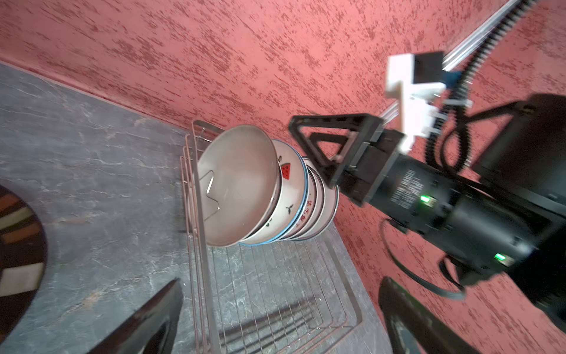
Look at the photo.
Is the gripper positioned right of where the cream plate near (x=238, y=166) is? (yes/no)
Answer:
Yes
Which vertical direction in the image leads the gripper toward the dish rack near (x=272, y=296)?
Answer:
Down
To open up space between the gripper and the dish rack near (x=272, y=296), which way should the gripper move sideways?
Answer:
Right
